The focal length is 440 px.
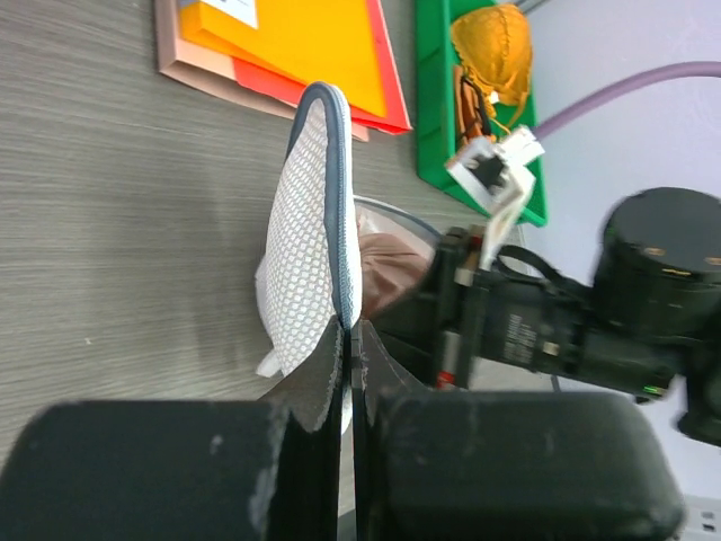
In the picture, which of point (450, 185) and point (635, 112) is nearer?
point (450, 185)

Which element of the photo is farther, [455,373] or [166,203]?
[166,203]

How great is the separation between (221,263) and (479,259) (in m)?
0.205

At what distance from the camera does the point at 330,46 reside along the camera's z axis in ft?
1.489

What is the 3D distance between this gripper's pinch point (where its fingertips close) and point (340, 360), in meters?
0.044

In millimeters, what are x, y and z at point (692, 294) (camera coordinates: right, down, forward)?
(147, 10, 194)

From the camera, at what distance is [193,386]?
1.036 feet

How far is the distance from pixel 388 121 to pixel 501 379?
36.6cm

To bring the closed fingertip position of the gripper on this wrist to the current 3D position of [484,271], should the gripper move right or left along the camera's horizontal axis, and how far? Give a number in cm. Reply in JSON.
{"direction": "right", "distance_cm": 7.1}

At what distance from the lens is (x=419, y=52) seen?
61.2 cm

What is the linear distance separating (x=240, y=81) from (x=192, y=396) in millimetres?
253

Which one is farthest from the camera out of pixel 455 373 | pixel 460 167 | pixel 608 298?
pixel 455 373

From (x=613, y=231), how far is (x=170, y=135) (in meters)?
0.314

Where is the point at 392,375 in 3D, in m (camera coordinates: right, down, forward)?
(0.006, 0.021, 0.093)

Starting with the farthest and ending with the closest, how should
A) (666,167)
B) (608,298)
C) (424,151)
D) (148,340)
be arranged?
(666,167)
(424,151)
(148,340)
(608,298)

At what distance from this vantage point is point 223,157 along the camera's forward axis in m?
0.373

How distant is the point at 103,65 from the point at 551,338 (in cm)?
35.8

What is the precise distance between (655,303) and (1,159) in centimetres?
37.1

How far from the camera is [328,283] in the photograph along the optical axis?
150 mm

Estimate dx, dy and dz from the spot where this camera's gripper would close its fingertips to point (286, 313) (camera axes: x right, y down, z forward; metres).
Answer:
(-0.025, -0.003, 0.017)

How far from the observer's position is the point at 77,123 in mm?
300

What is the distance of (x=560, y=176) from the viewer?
2.545 ft

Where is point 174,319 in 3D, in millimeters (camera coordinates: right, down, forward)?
(-135, 33, 317)

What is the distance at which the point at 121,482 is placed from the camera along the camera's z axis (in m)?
0.030

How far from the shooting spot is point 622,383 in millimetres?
243

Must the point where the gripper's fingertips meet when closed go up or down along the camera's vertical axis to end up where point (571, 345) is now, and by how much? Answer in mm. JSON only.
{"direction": "down", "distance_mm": 22}
